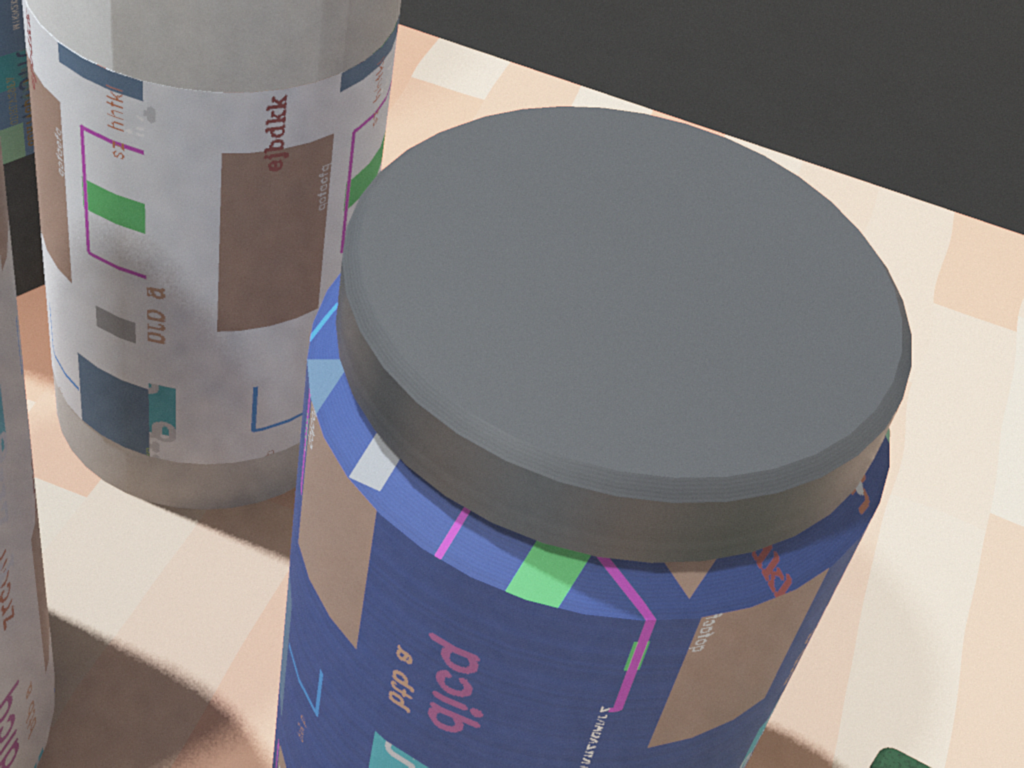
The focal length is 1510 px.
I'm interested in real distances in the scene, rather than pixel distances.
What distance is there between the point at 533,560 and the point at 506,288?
0.112 feet

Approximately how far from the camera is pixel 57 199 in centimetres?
28.0

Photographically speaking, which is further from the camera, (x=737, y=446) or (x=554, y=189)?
(x=554, y=189)

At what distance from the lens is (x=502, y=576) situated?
0.180 meters

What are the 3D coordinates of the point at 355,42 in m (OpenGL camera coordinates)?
(-0.027, 0.058, -0.258)

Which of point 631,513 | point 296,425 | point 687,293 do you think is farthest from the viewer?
point 296,425

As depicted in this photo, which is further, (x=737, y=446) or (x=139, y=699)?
(x=139, y=699)

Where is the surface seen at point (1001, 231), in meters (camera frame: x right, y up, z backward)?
(0.144, 0.045, -0.444)

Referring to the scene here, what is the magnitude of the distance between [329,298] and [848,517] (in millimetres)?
76

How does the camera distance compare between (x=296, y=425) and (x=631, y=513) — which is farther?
(x=296, y=425)

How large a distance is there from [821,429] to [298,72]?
11.8cm

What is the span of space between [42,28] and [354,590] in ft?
0.391

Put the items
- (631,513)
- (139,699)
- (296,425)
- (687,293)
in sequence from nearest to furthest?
(631,513) → (687,293) → (139,699) → (296,425)

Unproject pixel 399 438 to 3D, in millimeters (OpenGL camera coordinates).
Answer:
(-14, -7, -181)

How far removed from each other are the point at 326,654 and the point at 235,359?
3.73 inches

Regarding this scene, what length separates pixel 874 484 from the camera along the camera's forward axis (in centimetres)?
20.0

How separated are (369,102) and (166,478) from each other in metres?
0.097

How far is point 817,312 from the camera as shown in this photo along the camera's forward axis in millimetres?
194

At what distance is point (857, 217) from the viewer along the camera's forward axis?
17.24 inches

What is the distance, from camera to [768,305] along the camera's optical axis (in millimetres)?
193

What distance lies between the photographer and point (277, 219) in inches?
10.76

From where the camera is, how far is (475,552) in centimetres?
18.1

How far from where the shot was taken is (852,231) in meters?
0.207
